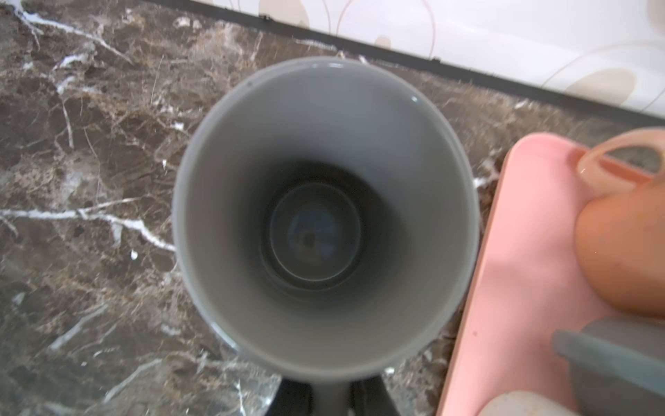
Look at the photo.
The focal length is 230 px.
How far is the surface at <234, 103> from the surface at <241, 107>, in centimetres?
Somewhere around 0.3 centimetres.
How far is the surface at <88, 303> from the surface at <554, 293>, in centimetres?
Somewhere around 35.0 centimetres.
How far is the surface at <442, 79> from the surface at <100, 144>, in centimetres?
Somewhere around 31.4 centimetres.
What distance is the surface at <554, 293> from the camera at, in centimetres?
That's 17.7 centimetres.
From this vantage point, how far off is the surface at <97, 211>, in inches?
7.4 inches from the camera.
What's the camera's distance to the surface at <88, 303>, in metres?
I'd say 0.171 metres.
